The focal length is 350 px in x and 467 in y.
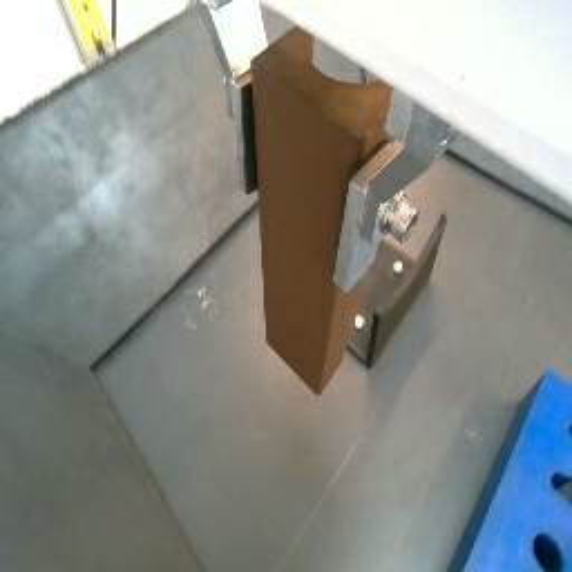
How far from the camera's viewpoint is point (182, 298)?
0.427m

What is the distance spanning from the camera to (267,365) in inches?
14.81

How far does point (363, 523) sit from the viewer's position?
0.976 feet

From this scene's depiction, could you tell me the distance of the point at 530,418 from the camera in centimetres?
27.6

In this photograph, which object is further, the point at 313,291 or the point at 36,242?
the point at 36,242

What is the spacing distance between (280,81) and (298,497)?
27.4cm

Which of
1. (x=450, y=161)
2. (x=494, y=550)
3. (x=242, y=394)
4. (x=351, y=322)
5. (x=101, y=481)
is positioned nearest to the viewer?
(x=351, y=322)

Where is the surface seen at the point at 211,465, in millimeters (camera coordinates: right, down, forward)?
(-65, 126, 331)

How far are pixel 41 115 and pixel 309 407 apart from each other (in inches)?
14.67

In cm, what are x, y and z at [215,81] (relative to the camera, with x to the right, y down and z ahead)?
(-8.5, -20.8, 46.6)

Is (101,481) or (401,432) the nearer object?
(101,481)

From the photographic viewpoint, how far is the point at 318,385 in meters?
0.229

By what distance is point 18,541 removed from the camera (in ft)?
0.754

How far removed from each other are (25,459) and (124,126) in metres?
0.283

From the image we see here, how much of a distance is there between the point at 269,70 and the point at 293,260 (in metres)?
0.069

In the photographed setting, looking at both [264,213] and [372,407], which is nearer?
[264,213]

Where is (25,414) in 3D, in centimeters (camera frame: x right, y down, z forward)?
(-21.9, 8.2, 29.9)

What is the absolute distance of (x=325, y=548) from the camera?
29.2 cm

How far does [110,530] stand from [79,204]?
25.9 centimetres

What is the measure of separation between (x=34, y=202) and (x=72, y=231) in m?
0.042

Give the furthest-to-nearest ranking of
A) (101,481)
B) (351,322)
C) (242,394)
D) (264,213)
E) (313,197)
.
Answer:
1. (242,394)
2. (101,481)
3. (351,322)
4. (264,213)
5. (313,197)

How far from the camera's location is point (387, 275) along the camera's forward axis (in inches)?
16.03

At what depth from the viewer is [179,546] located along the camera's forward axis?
0.948ft
